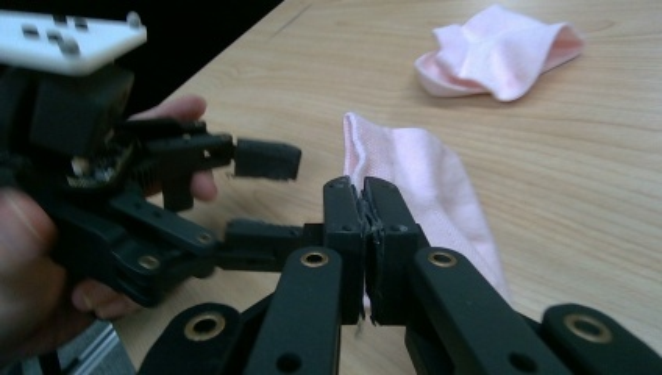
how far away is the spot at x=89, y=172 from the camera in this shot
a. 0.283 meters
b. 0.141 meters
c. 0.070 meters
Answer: b. 0.141 meters
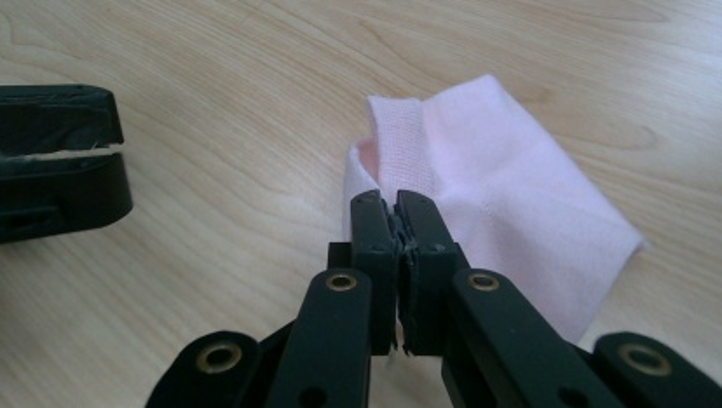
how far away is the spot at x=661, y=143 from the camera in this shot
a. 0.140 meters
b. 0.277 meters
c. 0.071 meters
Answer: a. 0.140 meters
